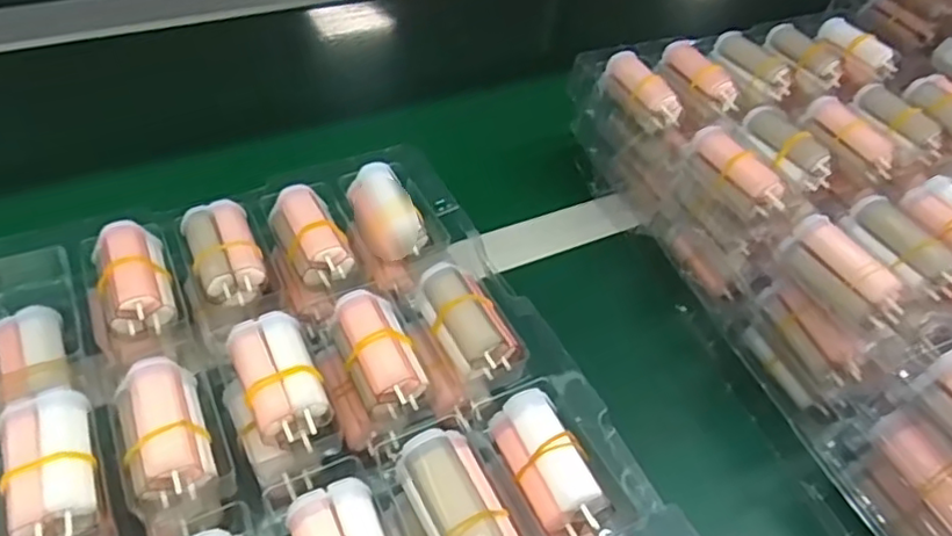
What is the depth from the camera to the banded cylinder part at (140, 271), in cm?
39.3
